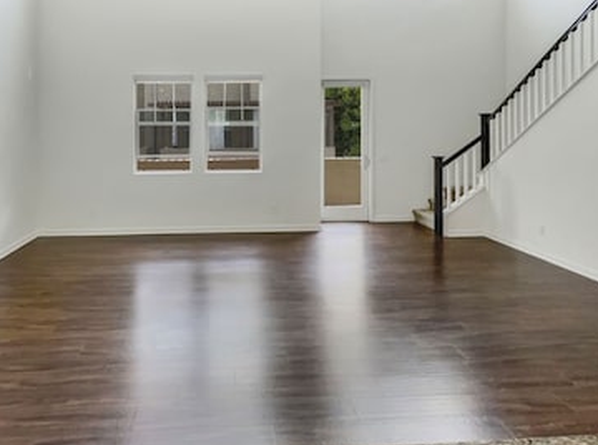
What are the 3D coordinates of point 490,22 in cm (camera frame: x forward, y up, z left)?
(839, 323, -303)

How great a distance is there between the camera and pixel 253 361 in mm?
3388

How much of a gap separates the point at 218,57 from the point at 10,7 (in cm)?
280

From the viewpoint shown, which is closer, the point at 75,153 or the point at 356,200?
the point at 75,153

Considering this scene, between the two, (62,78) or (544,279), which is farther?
(62,78)

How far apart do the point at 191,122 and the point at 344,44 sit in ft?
9.12

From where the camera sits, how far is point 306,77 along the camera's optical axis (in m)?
7.42

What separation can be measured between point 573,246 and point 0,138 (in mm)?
6292

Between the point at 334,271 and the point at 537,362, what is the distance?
233 centimetres

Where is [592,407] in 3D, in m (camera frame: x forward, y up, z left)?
(3.02, -0.92, -1.48)

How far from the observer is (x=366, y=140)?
27.8 ft

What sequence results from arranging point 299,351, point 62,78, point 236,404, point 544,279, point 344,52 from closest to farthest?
point 236,404 < point 299,351 < point 544,279 < point 62,78 < point 344,52

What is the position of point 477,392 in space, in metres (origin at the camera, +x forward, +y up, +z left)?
(3.13, -0.91, -0.95)

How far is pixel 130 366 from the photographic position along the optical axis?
3.25 metres

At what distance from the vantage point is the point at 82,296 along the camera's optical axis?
4537 mm

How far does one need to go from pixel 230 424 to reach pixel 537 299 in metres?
3.17

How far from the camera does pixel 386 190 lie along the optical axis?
8530 millimetres

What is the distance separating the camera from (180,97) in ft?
24.1

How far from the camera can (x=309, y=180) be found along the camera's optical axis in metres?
7.67

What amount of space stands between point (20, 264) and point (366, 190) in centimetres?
526

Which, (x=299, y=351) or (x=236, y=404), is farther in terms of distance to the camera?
(x=299, y=351)

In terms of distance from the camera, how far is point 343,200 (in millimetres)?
8768

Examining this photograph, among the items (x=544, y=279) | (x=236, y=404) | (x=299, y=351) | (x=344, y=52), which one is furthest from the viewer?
(x=344, y=52)
